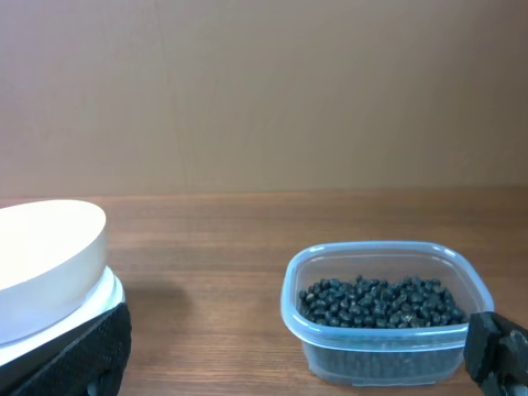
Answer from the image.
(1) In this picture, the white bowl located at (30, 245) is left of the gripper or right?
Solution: Looks like left.
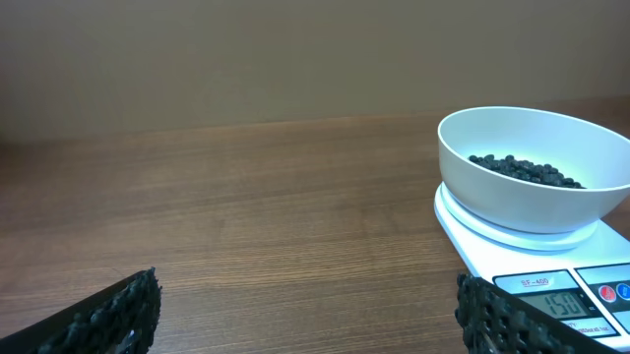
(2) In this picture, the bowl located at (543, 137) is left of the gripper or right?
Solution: Looks like right.
